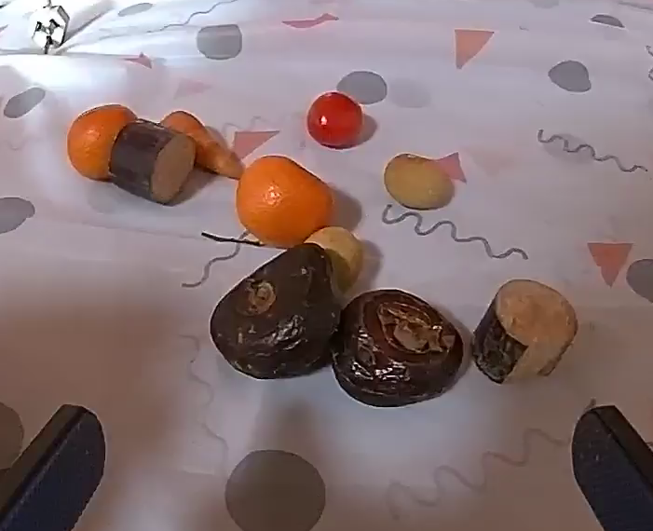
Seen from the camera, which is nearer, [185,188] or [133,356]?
[133,356]

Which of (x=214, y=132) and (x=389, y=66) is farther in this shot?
(x=389, y=66)

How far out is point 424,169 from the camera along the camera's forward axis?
0.25m

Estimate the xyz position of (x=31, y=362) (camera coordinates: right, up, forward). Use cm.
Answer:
(-11.1, -3.7, 19.3)

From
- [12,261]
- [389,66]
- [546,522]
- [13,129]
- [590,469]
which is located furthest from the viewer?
[389,66]

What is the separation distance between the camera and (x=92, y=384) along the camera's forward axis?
0.620 ft

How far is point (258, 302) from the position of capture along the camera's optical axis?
0.19 meters

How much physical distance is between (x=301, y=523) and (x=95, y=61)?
12.10 inches

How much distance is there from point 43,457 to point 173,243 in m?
0.16

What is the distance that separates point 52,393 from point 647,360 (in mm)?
224

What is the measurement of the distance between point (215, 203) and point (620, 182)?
211mm

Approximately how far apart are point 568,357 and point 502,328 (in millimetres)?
40

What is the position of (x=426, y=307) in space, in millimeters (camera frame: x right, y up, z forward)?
(34, -15, 196)

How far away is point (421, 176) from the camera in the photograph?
25.2 centimetres

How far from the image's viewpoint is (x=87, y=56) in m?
0.34

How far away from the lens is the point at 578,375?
0.642 ft

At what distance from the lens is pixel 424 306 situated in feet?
0.64

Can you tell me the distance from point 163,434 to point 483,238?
0.16 meters

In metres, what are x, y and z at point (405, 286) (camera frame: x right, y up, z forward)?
(0.032, -0.009, 0.228)

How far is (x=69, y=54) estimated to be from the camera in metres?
0.34

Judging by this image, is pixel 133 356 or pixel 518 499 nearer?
pixel 518 499

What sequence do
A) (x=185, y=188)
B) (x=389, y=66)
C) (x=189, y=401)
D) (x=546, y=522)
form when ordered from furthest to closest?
(x=389, y=66), (x=185, y=188), (x=189, y=401), (x=546, y=522)

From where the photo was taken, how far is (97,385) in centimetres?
18.9
